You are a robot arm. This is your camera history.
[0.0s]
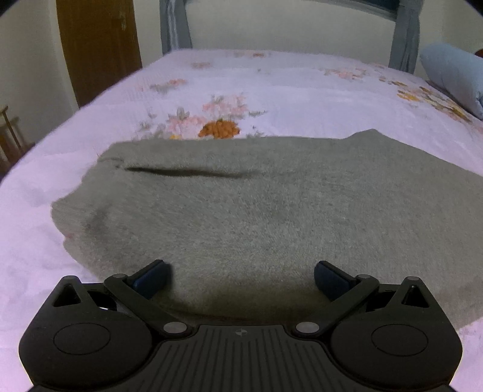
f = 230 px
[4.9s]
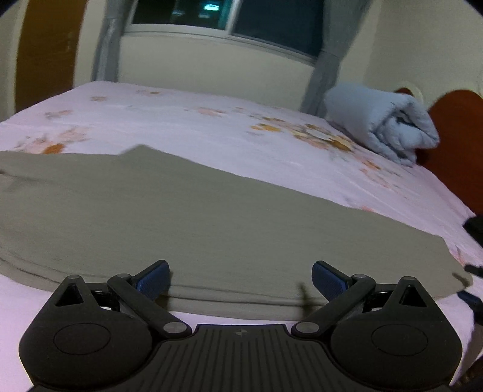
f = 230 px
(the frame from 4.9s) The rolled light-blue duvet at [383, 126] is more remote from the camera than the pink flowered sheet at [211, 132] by 30.3 centimetres.
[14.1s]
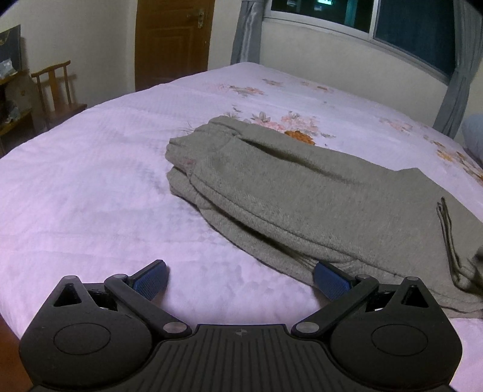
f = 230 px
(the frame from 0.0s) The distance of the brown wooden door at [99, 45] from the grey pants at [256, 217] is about 202.7 centimetres.
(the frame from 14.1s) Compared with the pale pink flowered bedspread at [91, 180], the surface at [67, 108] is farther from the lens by 92.8 centimetres.
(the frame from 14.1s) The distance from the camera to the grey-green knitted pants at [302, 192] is 18.6 centimetres.
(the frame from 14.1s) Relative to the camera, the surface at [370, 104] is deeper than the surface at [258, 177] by 61.7 centimetres.
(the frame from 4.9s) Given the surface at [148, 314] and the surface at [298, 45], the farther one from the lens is the surface at [298, 45].
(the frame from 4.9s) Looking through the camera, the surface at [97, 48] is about 104.3 centimetres away.
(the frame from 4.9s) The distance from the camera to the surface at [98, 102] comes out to 62.7 centimetres.
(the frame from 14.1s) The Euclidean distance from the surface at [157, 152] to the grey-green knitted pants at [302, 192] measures 16.5 centimetres.
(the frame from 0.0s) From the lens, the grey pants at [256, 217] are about 16.3 centimetres away.
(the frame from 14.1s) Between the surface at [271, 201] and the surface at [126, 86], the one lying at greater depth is the surface at [126, 86].
